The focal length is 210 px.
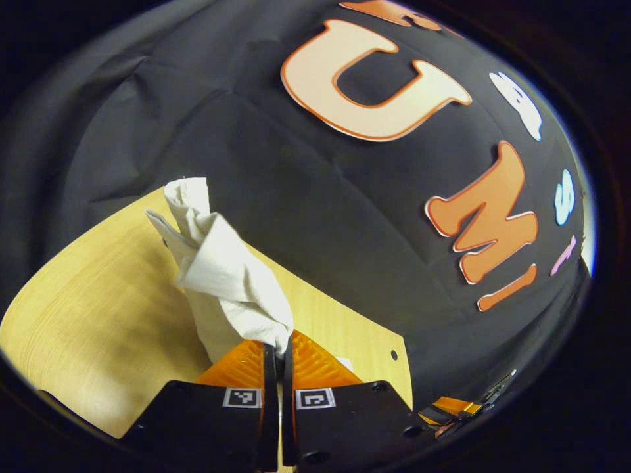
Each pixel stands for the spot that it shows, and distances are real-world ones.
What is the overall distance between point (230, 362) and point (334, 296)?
1.835 feet

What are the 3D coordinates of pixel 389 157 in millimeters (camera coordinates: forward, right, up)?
(368, 149, 171)

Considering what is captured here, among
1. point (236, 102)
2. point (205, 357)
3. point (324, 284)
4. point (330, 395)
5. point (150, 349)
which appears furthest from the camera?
point (324, 284)

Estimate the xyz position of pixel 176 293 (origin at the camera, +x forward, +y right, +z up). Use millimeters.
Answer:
(300, -242, -116)

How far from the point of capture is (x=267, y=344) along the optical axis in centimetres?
10.6

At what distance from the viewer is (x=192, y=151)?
1.267 feet

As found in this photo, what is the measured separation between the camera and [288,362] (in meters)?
0.091

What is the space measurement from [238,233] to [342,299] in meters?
0.377

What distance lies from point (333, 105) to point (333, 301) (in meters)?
0.588

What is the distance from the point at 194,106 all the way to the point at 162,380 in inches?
22.15

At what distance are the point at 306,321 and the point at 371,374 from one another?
1.042 feet

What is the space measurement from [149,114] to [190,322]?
47.6cm

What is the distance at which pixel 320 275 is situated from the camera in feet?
1.855

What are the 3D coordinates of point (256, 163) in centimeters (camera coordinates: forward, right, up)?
(40.4, -12.0, 17.5)

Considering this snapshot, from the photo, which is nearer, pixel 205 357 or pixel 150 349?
pixel 150 349

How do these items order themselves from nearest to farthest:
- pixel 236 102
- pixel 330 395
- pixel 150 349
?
pixel 330 395 → pixel 150 349 → pixel 236 102

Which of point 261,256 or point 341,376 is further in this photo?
point 261,256

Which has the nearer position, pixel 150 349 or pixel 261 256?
pixel 150 349

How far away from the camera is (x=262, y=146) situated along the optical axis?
1.245ft

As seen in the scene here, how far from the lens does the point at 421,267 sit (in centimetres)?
52.2

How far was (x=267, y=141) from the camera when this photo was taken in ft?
1.224

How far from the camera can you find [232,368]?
0.077 meters

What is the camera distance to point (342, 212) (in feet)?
1.461
